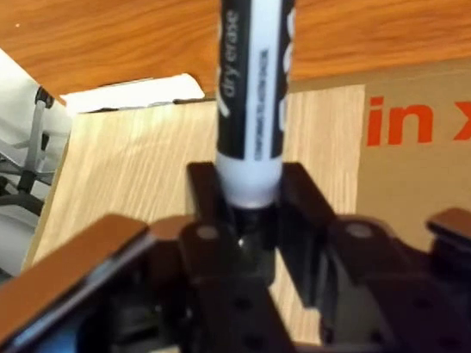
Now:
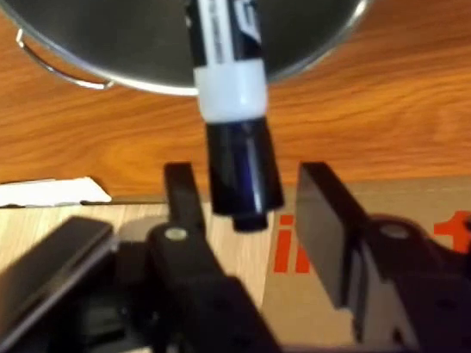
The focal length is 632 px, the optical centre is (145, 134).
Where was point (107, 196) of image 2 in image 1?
[201, 92]
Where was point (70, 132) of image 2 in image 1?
[175, 27]
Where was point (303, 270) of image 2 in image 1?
[396, 142]
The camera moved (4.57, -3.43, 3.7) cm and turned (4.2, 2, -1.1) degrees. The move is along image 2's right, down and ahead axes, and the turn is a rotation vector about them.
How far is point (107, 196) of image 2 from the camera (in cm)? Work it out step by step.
Same point in image 1: (201, 92)
Lens distortion: small
With the camera's turn undone = (201, 92) rotated by (-4.2, -2, 1.1) degrees = (179, 139)
Shift in x = 179 - 107 = 72 px
Pixels from centre = 179 - 145 = 34 px
Depth = (focal length × move right - pixels from centre × move ahead) / shift = (632 × 4.57 - 34 × 3.7) / 72 = (2888.24 - 125.8) / 72 = 2762.44 / 72 = 38.4 cm
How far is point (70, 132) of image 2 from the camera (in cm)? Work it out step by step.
Same point in image 1: (175, 27)
Lens distortion: small
With the camera's turn undone = (175, 27) rotated by (-4.2, -2, 1.1) degrees = (154, 75)
Shift in x = 154 - 70 = 84 px
Pixels from centre = 154 - 145 = 9 px
Depth = (focal length × move right - pixels from centre × move ahead) / shift = (632 × 4.57 - 9 × 3.7) / 84 = (2888.24 - 33.3) / 84 = 2854.94 / 84 = 34.0 cm
